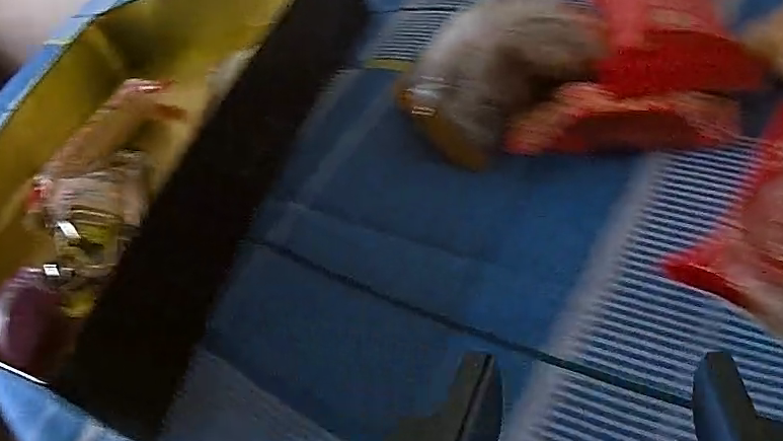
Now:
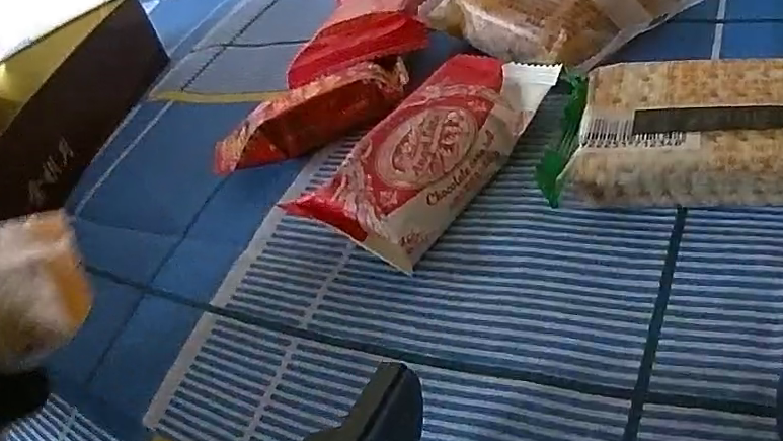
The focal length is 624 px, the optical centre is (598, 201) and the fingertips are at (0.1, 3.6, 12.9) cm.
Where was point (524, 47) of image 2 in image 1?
out of view
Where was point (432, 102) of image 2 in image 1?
out of view
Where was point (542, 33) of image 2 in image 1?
out of view
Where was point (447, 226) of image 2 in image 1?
out of view
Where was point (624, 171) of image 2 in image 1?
out of view
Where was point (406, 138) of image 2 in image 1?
[779, 207]
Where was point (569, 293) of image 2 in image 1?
out of view
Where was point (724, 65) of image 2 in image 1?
out of view
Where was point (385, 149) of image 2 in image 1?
[758, 216]
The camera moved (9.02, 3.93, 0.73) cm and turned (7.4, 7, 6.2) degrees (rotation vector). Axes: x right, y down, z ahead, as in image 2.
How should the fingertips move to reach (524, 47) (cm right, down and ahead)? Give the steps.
Same point in image 1: out of view, so can't triangulate
Estimated depth ≈ 21.7 cm
Right of the camera = (x − centre x) × depth ÷ focal length = (524 − 598) × 21.7 ÷ 624 = -2.6 cm
Down from the camera = (y − centre y) × depth ÷ focal length = (47 − 201) × 21.7 ÷ 624 = -5.4 cm
Offset = (right, down, depth) − fingertips = (-2.6, -5.4, 21.7) − (0.1, 3.6, 12.9) = (-2.7, -9.0, 8.8) cm
Between the fingers? no
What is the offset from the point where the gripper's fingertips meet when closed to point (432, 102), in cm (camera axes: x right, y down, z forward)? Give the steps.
Same point in image 1: out of view, so can't triangulate
Estimated depth ≈ 19.1 cm
Right of the camera ≈ -5.3 cm
Down from the camera ≈ -3.1 cm
Offset = (right, down, depth) − fingertips = (-5.3, -3.1, 19.1) − (0.1, 3.6, 12.9) = (-5.4, -6.7, 6.2) cm
Between the fingers? no
